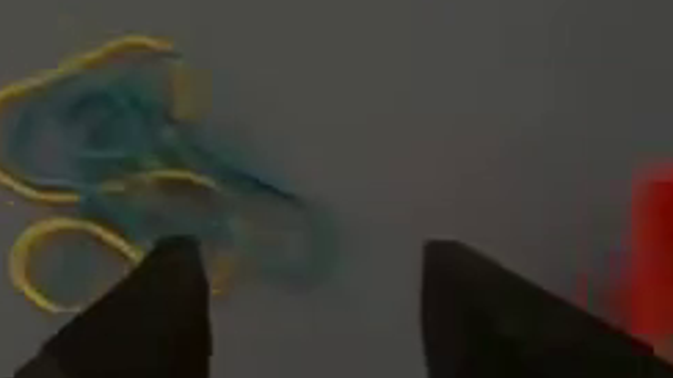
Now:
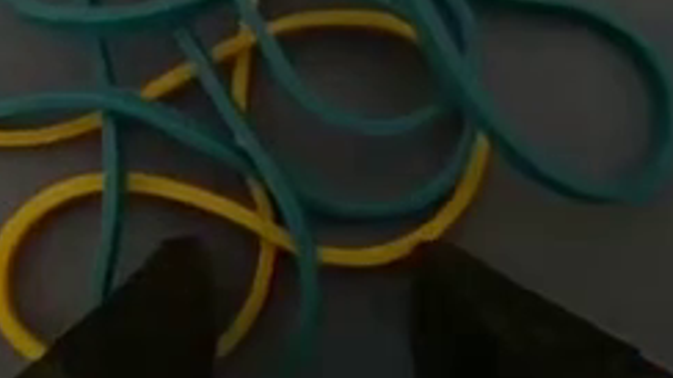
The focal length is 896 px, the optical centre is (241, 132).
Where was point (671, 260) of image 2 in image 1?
[307, 315]
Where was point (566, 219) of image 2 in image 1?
[267, 287]
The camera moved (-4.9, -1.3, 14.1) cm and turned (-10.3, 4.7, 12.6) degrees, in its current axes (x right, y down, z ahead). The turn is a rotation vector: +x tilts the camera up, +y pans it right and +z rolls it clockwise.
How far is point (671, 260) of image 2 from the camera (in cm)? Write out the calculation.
In image 1: (307, 315)
Lens distortion: small
With the camera's turn undone = (307, 315) rotated by (10.3, -4.7, -12.6) degrees = (253, 142)
Parallax in x = 253 - 671 = -418 px
Pixels from centre = 253 - 241 = 12 px
Depth = (focal length * move right - pixels from centre * move ahead) / parallax = (896 * (-4.9) - 12 * 14.1) / (-418) = (-4390.4 - 169.2) / (-418) = -4559.6 / (-418) = 10.9 cm
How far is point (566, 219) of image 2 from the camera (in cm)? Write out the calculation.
In image 1: (267, 287)
Lens distortion: small
With the camera's turn undone = (267, 287) rotated by (10.3, -4.7, -12.6) degrees = (209, 124)
Parallax in x = 209 - 566 = -357 px
Pixels from centre = 209 - 241 = -32 px
Depth = (focal length * move right - pixels from centre * move ahead) / parallax = (896 * (-4.9) - (-32) * 14.1) / (-357) = (-4390.4 - (-451.2)) / (-357) = -3939.2 / (-357) = 11.0 cm
